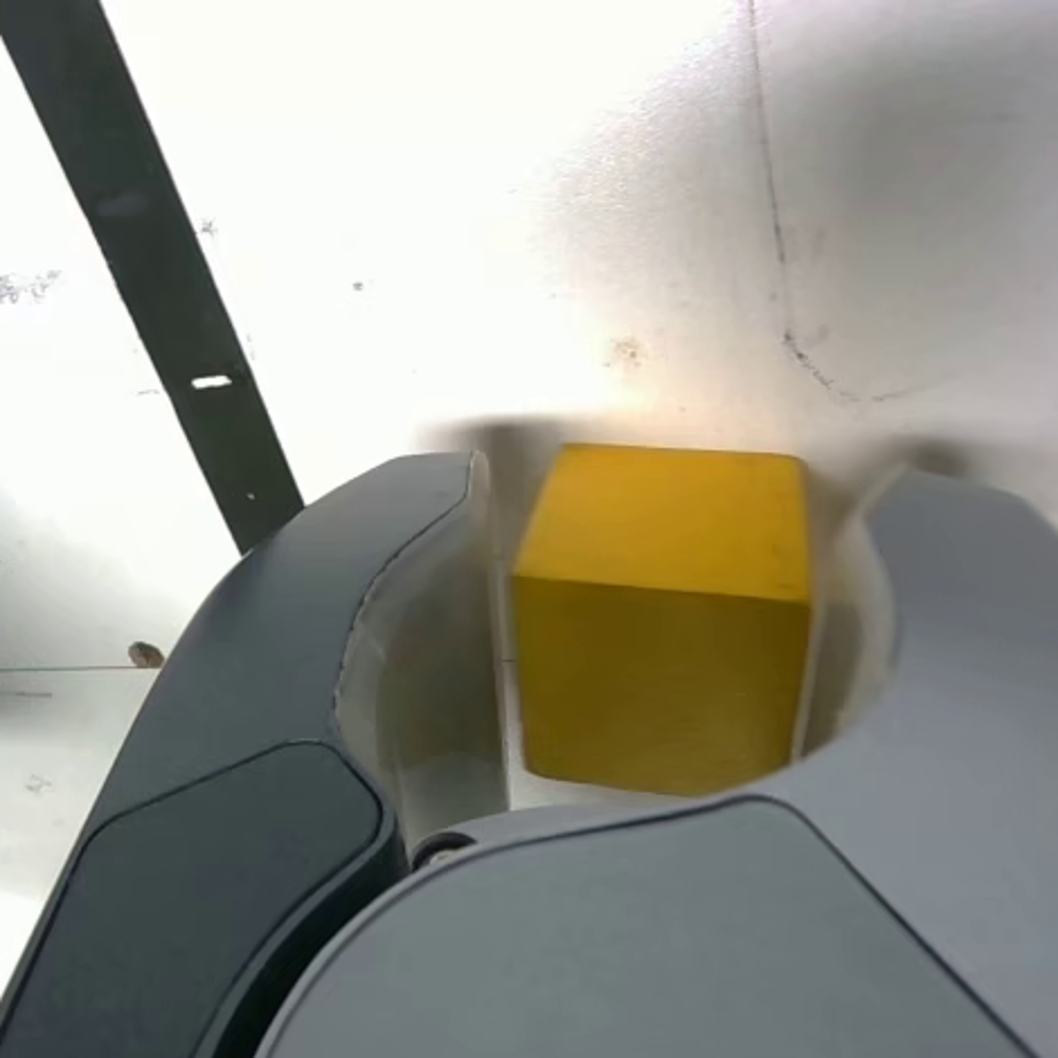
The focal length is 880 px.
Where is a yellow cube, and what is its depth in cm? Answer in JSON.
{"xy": [667, 620], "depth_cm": 11.6}
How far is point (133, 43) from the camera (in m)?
0.133
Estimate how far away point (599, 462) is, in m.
0.145
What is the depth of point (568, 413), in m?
0.149
